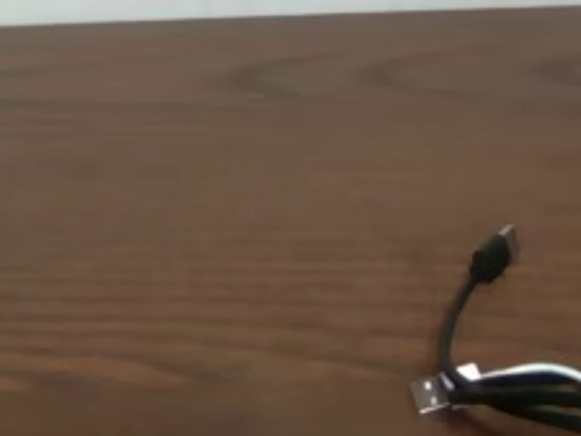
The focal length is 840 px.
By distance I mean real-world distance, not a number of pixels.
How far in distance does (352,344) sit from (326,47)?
0.891 feet

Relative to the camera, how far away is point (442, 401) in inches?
12.24

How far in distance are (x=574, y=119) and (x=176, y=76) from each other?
244mm

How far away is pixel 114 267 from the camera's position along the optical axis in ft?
1.25

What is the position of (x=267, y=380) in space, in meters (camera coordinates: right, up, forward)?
(-0.009, -0.061, 0.324)

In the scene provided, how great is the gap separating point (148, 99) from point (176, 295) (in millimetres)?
180

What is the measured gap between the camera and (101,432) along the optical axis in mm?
307

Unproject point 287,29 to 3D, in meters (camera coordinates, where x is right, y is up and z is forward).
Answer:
(-0.002, 0.132, 0.579)

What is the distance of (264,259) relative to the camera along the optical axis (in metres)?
0.38

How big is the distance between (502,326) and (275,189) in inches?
5.45

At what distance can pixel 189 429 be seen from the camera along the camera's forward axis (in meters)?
0.31

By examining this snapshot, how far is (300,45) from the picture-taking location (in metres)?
0.56

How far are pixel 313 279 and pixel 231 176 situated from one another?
0.09 meters

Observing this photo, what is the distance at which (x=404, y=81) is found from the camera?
0.51 metres

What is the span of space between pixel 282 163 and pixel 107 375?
0.16m

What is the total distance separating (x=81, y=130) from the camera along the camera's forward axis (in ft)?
1.58

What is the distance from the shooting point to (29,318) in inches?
14.08

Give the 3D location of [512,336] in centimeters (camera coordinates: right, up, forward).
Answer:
(8.8, -4.7, 33.7)
